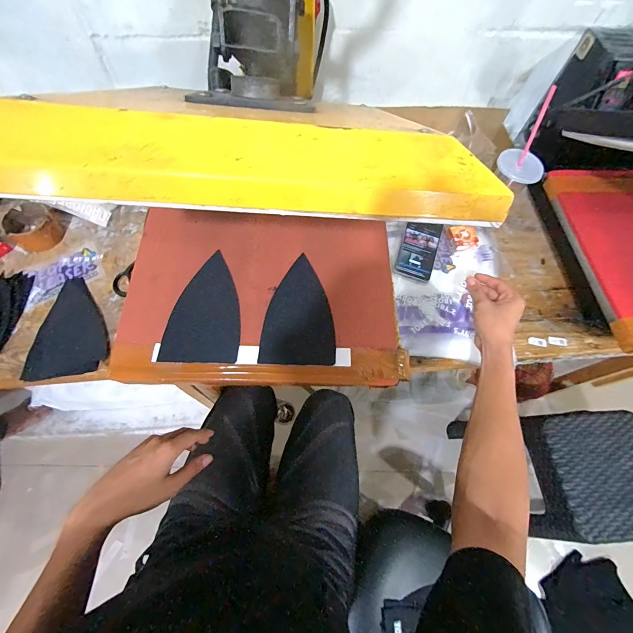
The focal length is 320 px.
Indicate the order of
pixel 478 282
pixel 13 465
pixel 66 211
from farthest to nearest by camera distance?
pixel 13 465, pixel 66 211, pixel 478 282

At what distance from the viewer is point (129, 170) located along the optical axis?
0.20 metres

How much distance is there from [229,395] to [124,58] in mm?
680

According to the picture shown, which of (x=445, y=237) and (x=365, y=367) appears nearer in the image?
(x=365, y=367)

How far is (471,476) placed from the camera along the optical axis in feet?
1.31

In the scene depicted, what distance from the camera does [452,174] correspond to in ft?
0.70

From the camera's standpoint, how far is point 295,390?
4.078 feet

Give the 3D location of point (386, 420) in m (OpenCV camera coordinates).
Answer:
(0.277, 0.411, 1.257)

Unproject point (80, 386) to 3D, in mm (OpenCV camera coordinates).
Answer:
(-826, 243, 1110)

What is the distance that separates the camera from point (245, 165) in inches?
8.10

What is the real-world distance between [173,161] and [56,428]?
1.44 meters

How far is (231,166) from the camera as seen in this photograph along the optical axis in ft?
0.67

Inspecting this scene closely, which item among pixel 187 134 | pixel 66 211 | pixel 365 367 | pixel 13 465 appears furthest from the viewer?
pixel 13 465

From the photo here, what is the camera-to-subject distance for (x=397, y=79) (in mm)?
649

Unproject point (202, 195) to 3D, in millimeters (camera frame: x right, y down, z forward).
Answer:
(-74, -79, 207)

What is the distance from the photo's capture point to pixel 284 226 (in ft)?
1.65

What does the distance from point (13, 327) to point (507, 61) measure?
1.08 metres

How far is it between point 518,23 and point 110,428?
1.57 meters

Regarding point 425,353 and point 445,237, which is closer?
point 425,353

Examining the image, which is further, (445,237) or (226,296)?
(445,237)

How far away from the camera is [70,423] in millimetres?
1188

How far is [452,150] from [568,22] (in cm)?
68.2

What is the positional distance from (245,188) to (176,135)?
0.05m
